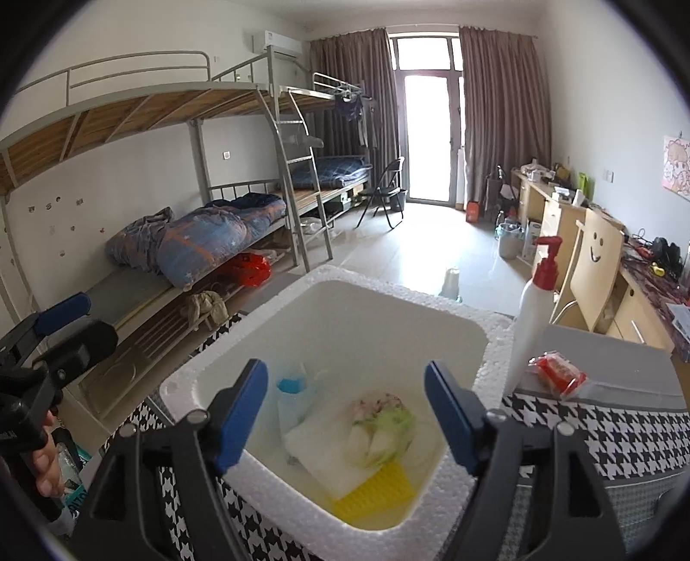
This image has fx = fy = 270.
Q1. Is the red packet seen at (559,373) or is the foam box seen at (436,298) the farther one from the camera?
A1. red packet

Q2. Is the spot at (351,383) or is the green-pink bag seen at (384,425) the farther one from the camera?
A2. spot at (351,383)

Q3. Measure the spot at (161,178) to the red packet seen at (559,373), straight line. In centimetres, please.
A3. 264.1

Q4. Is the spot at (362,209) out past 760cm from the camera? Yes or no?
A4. no

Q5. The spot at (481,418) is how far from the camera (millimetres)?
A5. 70

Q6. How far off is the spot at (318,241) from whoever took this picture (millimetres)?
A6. 2632

